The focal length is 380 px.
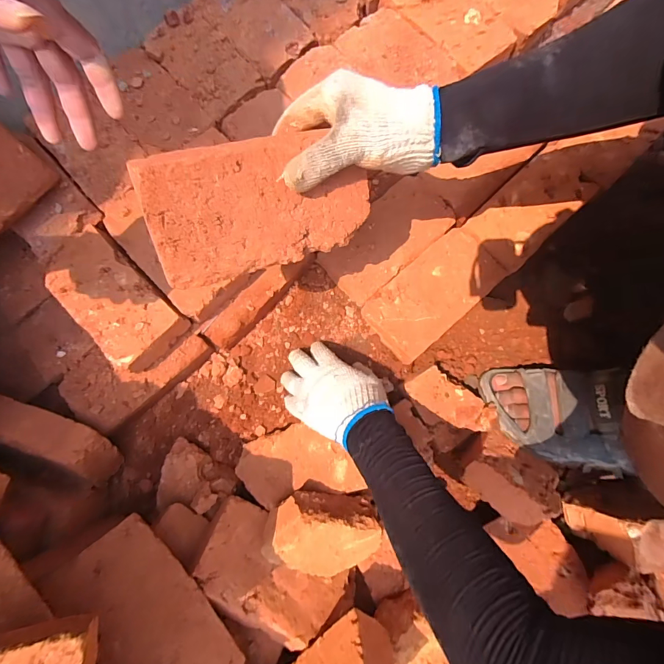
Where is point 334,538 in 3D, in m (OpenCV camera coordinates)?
(0.002, 0.225, 0.410)

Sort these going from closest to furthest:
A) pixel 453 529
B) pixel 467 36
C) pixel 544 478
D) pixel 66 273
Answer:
pixel 453 529, pixel 544 478, pixel 66 273, pixel 467 36

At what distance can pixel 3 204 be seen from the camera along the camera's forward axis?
49.3 centimetres

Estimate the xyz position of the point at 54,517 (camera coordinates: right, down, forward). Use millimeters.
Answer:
(-332, 222, 450)

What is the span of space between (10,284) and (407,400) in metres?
0.63

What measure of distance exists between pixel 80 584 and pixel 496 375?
531 mm

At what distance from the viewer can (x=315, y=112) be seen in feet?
1.12

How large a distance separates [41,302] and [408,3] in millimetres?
734

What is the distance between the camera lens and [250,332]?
592 millimetres

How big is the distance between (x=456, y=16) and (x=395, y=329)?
0.51 metres

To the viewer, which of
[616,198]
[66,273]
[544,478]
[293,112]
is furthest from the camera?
[616,198]

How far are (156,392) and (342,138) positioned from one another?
0.43 meters

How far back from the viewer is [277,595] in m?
0.43

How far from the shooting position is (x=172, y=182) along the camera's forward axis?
292 mm

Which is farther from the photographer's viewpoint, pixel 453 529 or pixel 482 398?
pixel 482 398

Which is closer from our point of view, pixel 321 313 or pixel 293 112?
pixel 293 112

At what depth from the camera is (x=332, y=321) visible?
59.5cm

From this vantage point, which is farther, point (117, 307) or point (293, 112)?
point (117, 307)

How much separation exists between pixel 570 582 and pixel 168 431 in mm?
562

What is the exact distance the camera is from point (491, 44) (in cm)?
58.3

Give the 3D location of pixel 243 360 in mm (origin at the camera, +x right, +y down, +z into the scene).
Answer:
(-136, 45, 582)

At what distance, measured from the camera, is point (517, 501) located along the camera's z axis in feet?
1.42

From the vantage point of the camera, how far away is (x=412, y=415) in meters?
0.51
